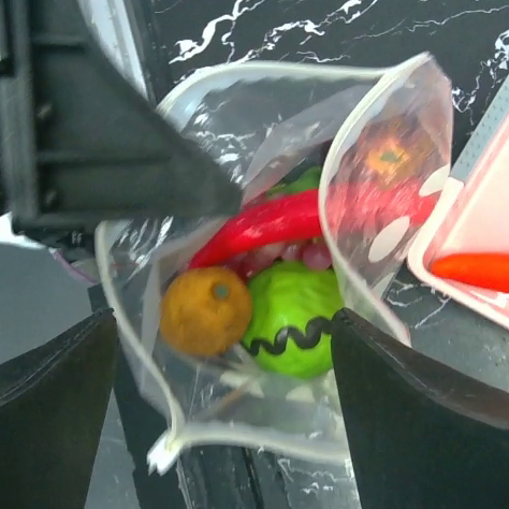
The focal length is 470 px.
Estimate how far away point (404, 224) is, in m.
0.229
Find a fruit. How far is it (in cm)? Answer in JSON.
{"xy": [204, 310], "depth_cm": 25.2}
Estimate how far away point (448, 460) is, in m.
0.070
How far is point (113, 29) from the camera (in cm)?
51.1
